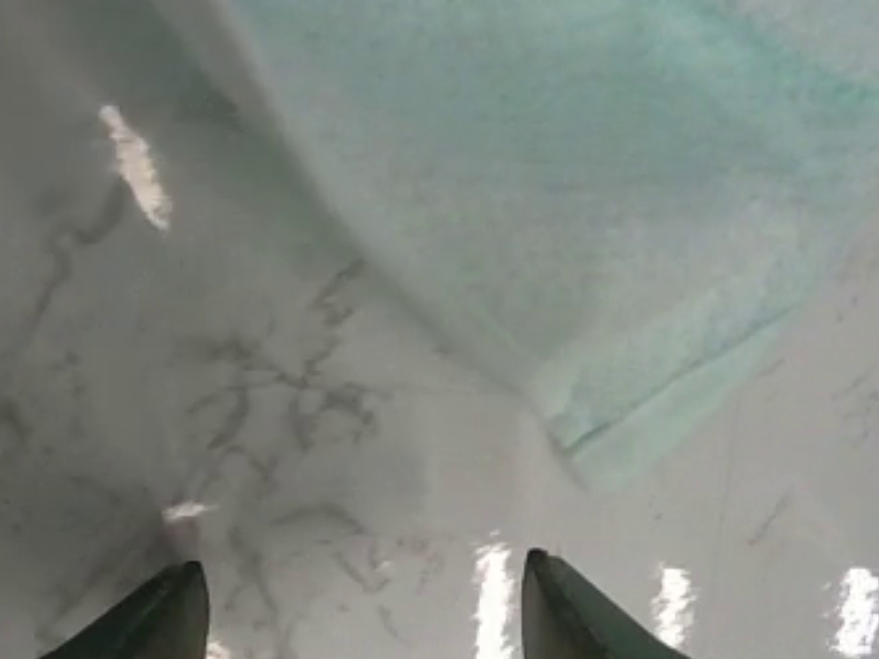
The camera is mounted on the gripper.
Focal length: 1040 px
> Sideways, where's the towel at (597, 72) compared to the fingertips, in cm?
From here, 3.5 cm to the right.
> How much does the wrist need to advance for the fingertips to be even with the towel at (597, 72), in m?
Around 0.056 m to go.
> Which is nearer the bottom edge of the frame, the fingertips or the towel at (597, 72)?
The fingertips are nearer the bottom of the frame than the towel at (597, 72).
